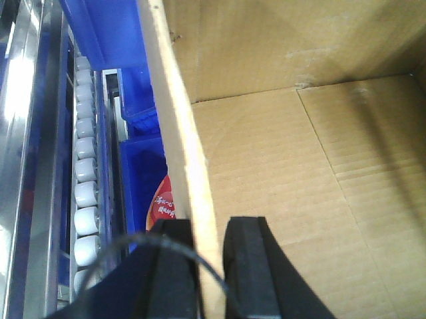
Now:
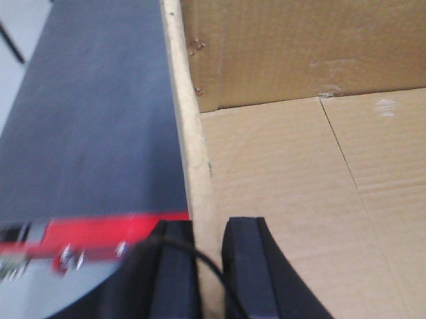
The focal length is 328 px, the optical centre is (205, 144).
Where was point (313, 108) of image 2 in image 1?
[290, 98]
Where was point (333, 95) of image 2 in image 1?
[308, 85]
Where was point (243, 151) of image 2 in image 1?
[223, 145]
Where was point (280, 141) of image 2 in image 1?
[259, 134]
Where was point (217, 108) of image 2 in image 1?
[196, 101]
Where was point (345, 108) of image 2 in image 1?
[321, 100]
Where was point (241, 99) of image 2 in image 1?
[220, 92]
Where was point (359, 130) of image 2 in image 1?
[335, 122]
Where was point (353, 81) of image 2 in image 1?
[329, 73]
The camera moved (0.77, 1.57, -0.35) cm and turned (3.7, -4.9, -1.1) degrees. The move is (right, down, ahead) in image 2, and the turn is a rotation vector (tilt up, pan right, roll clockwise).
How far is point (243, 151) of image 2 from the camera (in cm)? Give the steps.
Same point in image 1: (223, 145)
Lens distortion: small
Corrected for the turn = (223, 145) rotated by (-3.7, 4.9, 1.1) degrees = (251, 167)
Shift in y = 167 - 151 = 16 px
Pixels from centre = 167 - 144 = 23 px
Depth = (focal length * move down - pixels from centre * move ahead) / shift = (328 * 1.57 - 23 * (-0.35)) / 16 = (514.96 - (-8.05)) / 16 = 523.01 / 16 = 32.7 cm
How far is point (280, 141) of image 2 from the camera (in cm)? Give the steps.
Same point in image 1: (259, 134)
Lens distortion: small
Corrected for the turn = (259, 134) rotated by (-3.7, 4.9, 1.1) degrees = (288, 157)
Shift in y = 157 - 141 = 16 px
Pixels from centre = 157 - 144 = 13 px
Depth = (focal length * move down - pixels from centre * move ahead) / shift = (328 * 1.57 - 13 * (-0.35)) / 16 = (514.96 - (-4.55)) / 16 = 519.51 / 16 = 32.5 cm
